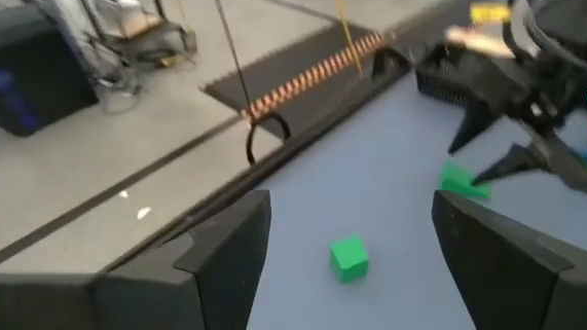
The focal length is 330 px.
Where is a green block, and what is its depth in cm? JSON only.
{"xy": [350, 257], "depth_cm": 31.7}
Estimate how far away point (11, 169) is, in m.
1.725
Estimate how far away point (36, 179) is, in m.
1.663
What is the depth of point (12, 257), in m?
1.335
